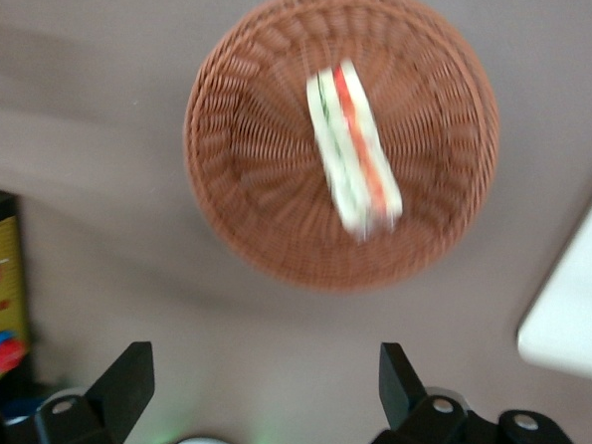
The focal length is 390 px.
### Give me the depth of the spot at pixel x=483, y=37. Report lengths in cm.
The spot at pixel x=483, y=37 sits about 35.8 cm away.

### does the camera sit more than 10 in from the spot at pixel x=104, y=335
Yep

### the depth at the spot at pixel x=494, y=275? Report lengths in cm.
Maybe 45.5 cm.

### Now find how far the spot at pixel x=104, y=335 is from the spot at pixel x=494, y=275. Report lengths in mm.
About 533 mm, straight-line.

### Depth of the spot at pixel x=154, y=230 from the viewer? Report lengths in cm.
I'd say 47.8 cm.

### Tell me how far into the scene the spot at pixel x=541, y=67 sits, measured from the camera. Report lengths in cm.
Estimated at 36.3 cm.

